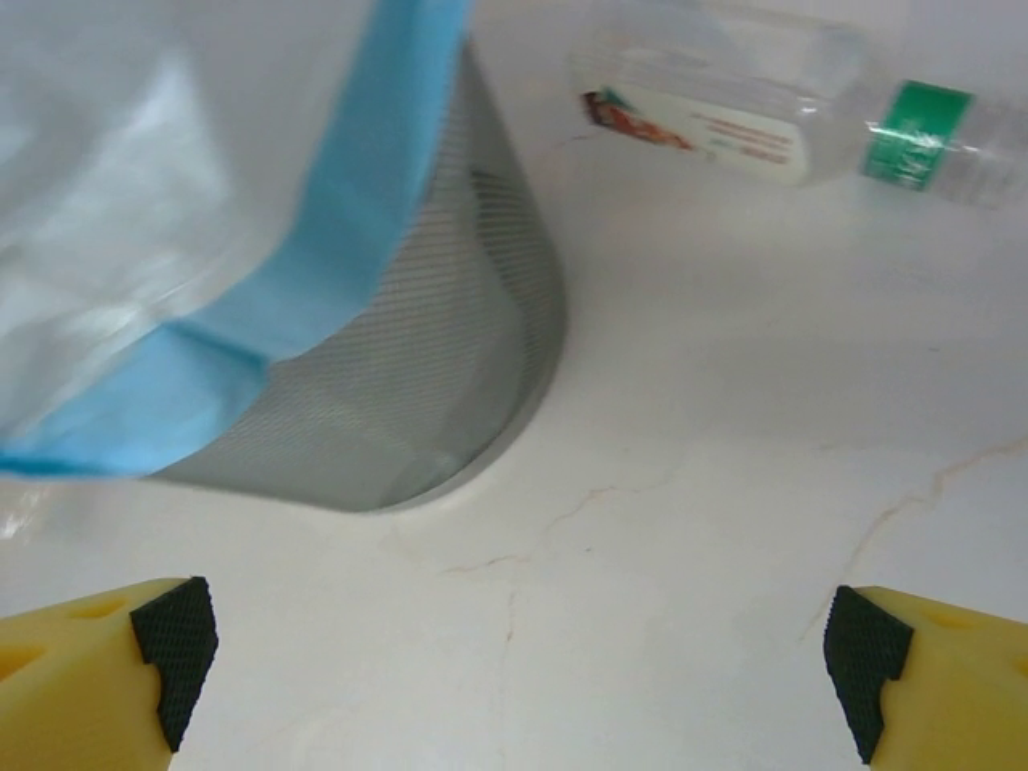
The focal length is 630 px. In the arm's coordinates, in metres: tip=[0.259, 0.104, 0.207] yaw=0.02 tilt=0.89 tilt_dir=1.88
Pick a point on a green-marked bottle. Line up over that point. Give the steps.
Green-marked bottle: at (755, 121)
Going straight down, the gripper lands at: (671, 627)
Gap right in the image ≈ 0.060 m
Gap up in the image ≈ 0.208 m
Image right, in the arm's axes = (cos(yaw), sin(yaw)) = (cos(0.02), sin(0.02)) = (1.000, 0.020)
Image up, in the arm's axes = (-sin(yaw), cos(yaw)) = (-0.020, 1.000)
Move = gap right · image right + gap up · image up = 0.060 · (1.000, 0.020) + 0.208 · (-0.020, 1.000) = (0.056, 0.209) m
New position = tip + move = (0.259, 0.104) + (0.056, 0.209) = (0.315, 0.313) m
Distance to move = √(0.056² + 0.209²) = 0.216 m
Already lined up (within 0.02 m)? 0.216 ≥ 0.02, so no
